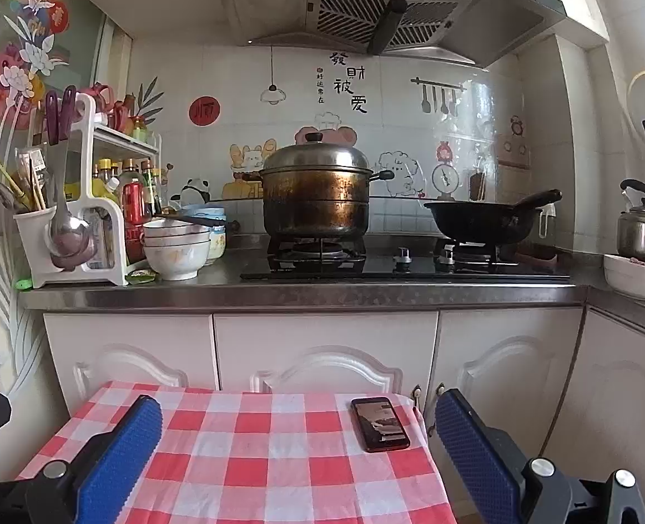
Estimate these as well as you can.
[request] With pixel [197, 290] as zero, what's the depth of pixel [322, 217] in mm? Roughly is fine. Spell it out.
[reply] One hundred eighty-three millimetres
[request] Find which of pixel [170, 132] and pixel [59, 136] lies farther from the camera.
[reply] Pixel [170, 132]
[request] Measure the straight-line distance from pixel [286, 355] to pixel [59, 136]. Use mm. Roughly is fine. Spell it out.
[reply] Five hundred ninety-six millimetres
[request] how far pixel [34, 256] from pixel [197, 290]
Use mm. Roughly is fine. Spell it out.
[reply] Three hundred forty-nine millimetres
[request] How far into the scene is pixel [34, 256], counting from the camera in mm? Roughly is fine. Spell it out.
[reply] Four hundred seventy-five millimetres
